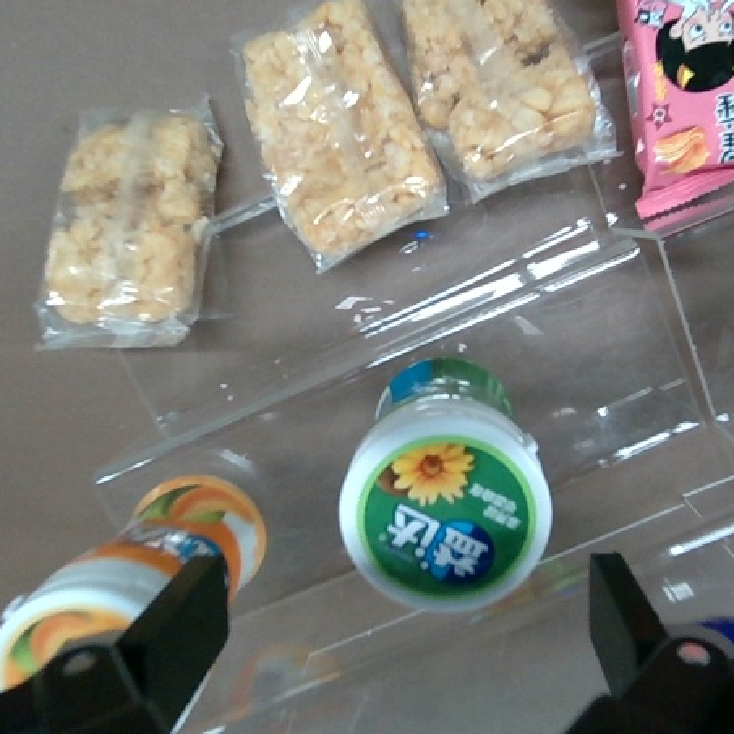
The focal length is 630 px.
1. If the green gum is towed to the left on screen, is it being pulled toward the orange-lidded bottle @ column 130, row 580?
yes
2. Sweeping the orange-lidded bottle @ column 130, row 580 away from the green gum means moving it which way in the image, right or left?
left
